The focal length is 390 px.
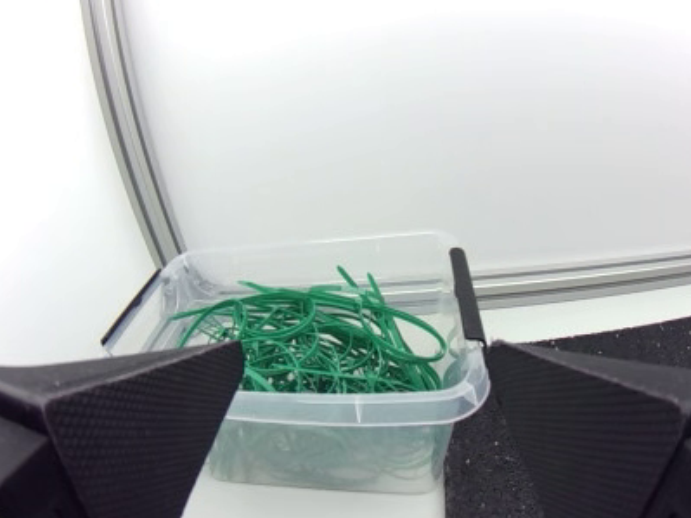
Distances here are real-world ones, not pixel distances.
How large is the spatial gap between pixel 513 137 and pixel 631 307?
0.29m

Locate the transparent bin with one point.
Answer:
[329,451]

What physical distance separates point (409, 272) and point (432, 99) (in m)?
0.21

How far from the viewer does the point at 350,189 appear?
490 millimetres

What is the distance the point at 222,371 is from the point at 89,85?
489 mm

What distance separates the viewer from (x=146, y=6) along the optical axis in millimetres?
382

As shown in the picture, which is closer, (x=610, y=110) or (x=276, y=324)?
(x=276, y=324)

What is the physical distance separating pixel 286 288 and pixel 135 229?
27.7cm

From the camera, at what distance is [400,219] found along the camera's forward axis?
19.78 inches

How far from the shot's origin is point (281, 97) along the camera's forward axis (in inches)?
17.24

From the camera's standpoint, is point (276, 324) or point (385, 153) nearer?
point (276, 324)

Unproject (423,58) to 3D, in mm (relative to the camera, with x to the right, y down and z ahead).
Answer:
(85, -224, 392)

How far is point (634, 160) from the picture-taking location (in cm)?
40.7

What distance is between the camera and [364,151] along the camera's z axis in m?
0.46

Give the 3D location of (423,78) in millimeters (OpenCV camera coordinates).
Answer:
(87, -204, 405)

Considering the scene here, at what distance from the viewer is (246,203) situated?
0.52 metres

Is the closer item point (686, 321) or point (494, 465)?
point (494, 465)

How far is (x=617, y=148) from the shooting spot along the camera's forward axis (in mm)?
405
